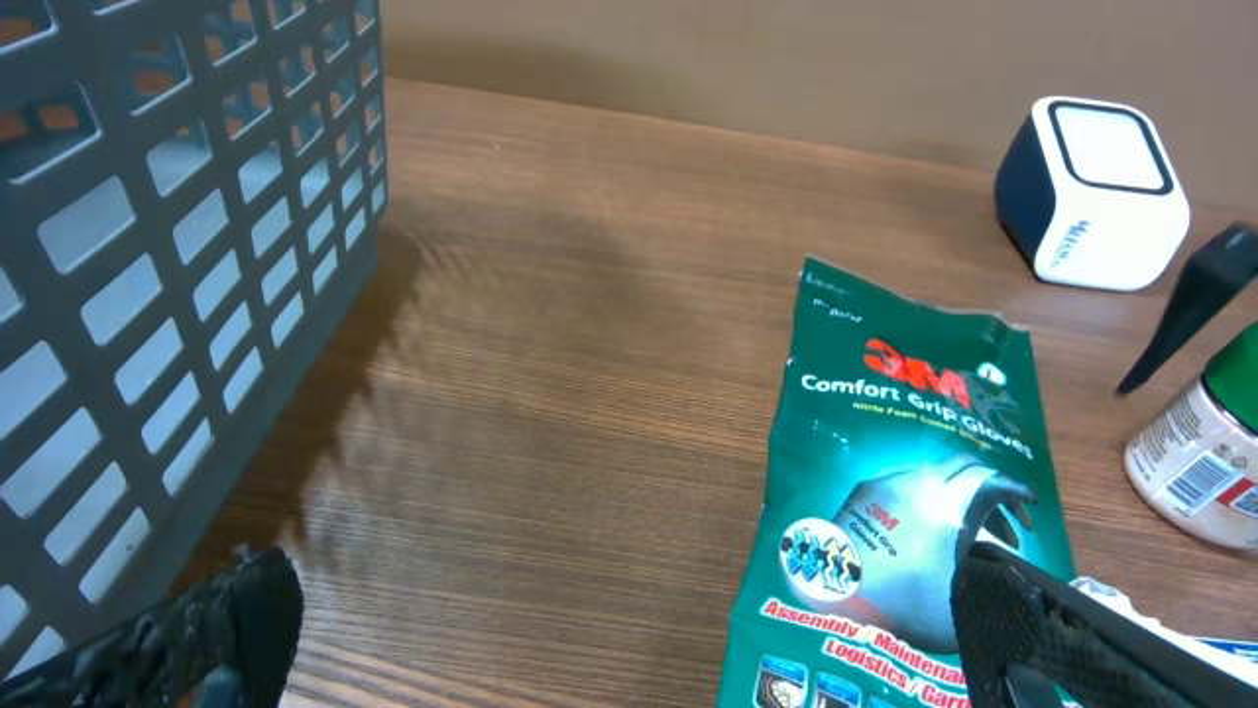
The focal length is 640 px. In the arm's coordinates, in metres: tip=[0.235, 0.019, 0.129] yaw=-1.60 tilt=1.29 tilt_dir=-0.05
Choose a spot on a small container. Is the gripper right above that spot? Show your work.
Small container: pixel (1190, 459)
Where the gripper would land: below the image
Gap right in the image ≈ 0.255 m
Gap up in the image ≈ 0.128 m
Image right, in the arm's axes = (cos(yaw), sin(yaw)) = (cos(-1.60), sin(-1.60)) = (-0.029, -1.000)
Image up, in the arm's axes = (-sin(yaw), cos(yaw)) = (1.000, -0.029)
Move = gap right × image right + gap up × image up = 0.255 × (-0.029, -1.000) + 0.128 × (1.000, -0.029) = (0.121, -0.259) m
New position = tip + move = (0.235, 0.019) + (0.121, -0.259) = (0.356, -0.240) m
Length of the move = √(0.121² + (-0.259)²) = 0.286 m
Lined up (within 0.02 m)? 0.286 ≥ 0.02, so no
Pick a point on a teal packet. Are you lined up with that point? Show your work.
Teal packet: pixel (911, 463)
Where the gripper would land: below the image
Gap right in the image ≈ 0.134 m
Gap up in the image ≈ 0.126 m
Image right, in the arm's axes = (cos(yaw), sin(yaw)) = (cos(-1.60), sin(-1.60)) = (-0.029, -1.000)
Image up, in the arm's axes = (-sin(yaw), cos(yaw)) = (1.000, -0.029)
Move = gap right × image right + gap up × image up = 0.134 × (-0.029, -1.000) + 0.126 × (1.000, -0.029) = (0.122, -0.138) m
New position = tip + move = (0.235, 0.019) + (0.122, -0.138) = (0.357, -0.119) m
Length of the move = √(0.122² + (-0.138)²) = 0.184 m
Lined up (within 0.02 m)? 0.184 ≥ 0.02, so no
